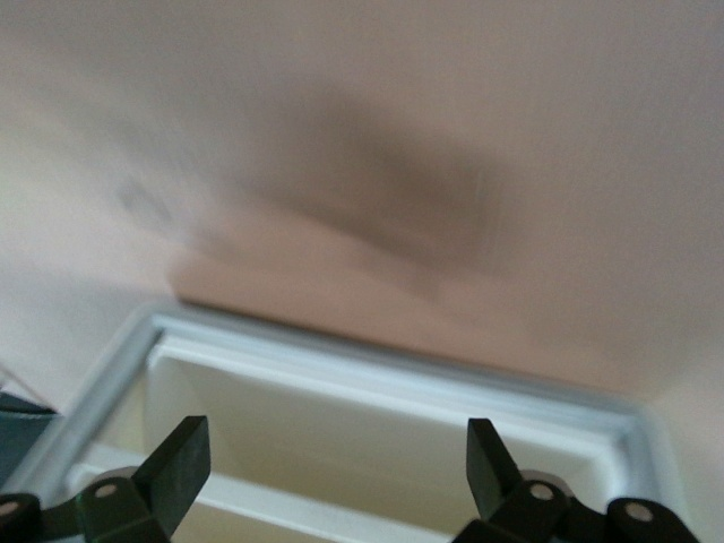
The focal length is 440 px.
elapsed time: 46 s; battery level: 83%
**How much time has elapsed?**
The elapsed time is 46 s.

**What margin of depth does point [333, 265] have over point [403, 76]? I need it in m. Format: JSON**
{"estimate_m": 0.072}

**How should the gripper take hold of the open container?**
Line the fingers up with one edge of its rim, lower them so one sits on each side of the wall, and close gently.

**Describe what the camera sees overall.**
The two fingers of a gripper reach in from the bottom of the view, over an open, pale container with a raised rim. Behind it is a plain, light surface with a soft, dark shadow across it. The picture is somewhat blurry, and nothing is held between the fingers.

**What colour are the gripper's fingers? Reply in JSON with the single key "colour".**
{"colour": "black"}

**I want the one farther from the camera, point [311, 82] or the white-rimmed cream tray at [385, 379]. Format: JSON**
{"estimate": "white-rimmed cream tray at [385, 379]"}

**Which object, point [171, 420] or point [387, 286], has more distance to the camera? Format: JSON**
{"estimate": "point [171, 420]"}

